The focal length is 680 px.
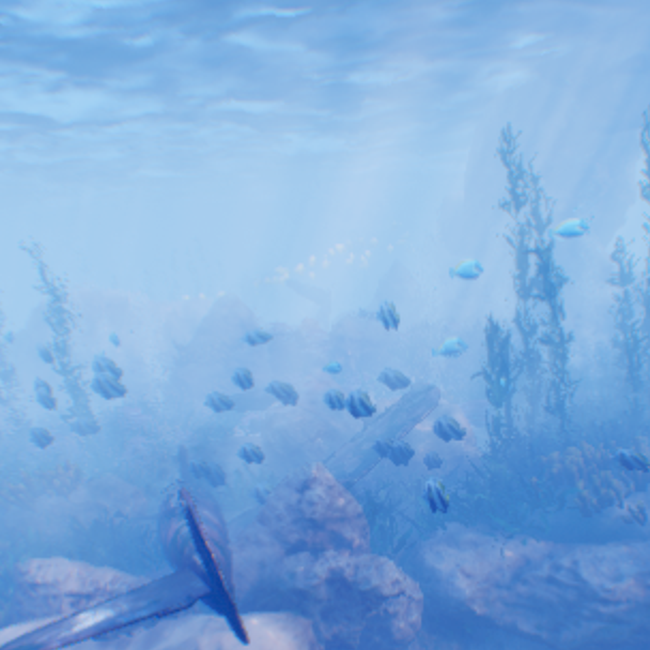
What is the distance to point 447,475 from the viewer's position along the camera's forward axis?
16.4 m

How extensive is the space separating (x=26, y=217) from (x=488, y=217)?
176 ft

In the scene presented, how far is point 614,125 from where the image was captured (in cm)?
3095

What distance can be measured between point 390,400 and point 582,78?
17.8 m

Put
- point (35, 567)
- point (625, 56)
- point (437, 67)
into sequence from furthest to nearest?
point (437, 67) → point (625, 56) → point (35, 567)

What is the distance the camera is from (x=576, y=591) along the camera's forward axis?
37.2 ft

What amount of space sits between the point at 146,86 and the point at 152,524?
706 inches

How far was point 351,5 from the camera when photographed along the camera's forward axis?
71.1 feet

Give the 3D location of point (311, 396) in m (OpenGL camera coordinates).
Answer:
(-0.35, -2.46, -22.03)

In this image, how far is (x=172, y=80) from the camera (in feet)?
92.4

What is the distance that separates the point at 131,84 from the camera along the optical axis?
2827 cm

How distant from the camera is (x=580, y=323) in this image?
3269 centimetres

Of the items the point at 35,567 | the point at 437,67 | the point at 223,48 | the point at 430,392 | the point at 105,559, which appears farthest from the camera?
the point at 437,67

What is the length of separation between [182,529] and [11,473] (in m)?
10.8

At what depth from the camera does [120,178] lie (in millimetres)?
54411

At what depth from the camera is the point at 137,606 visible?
848cm

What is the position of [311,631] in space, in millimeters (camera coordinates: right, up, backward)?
(-222, -5050, -10585)

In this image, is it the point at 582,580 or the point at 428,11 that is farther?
the point at 428,11

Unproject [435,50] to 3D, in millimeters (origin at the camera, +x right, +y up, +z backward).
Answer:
(4301, 9817, -27262)

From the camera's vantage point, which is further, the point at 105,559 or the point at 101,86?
the point at 101,86

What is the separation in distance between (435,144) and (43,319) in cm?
3050

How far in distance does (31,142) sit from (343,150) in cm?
2141
